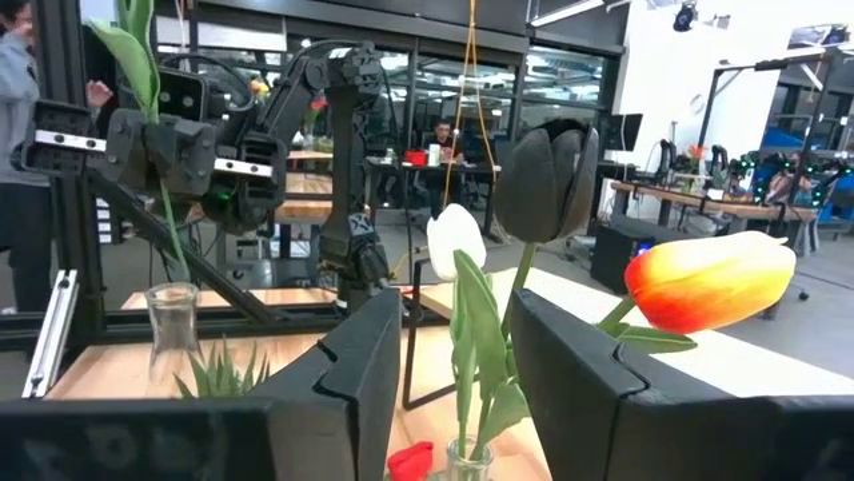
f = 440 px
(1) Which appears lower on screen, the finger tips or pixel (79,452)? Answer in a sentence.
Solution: In the shot, pixel (79,452) appears lower than the finger tips.
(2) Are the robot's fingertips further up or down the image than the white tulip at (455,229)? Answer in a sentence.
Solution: In the image, the robot's fingertips appear further down.
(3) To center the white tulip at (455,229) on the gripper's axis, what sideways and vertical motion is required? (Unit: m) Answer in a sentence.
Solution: Move the gripper 0.008 m to the right and 0.034 m down.
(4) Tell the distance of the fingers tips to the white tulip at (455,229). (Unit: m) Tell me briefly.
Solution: About 0.158 m from the white tulip at (455,229).
